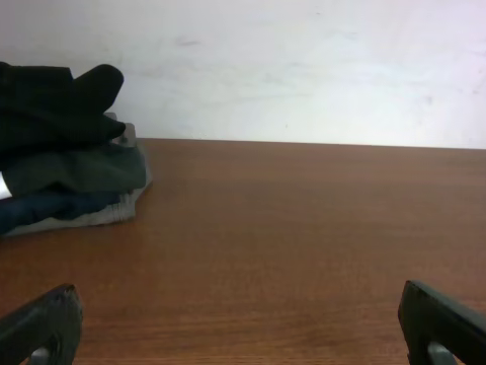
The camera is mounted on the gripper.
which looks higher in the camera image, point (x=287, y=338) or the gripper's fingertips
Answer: The gripper's fingertips are higher in the camera image.
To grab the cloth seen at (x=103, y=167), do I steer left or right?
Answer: Left, no doubt.
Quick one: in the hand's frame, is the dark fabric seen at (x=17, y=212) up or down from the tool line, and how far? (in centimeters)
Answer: You'd move 9.4 cm down.
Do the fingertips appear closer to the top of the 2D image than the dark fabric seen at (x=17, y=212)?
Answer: No.
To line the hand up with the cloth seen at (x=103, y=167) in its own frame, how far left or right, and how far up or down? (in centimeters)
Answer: It's 15.1 cm left and 6.9 cm down.
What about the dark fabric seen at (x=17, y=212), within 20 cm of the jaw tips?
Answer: No
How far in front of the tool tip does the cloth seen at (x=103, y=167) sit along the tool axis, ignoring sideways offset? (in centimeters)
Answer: Still 25.4 cm.
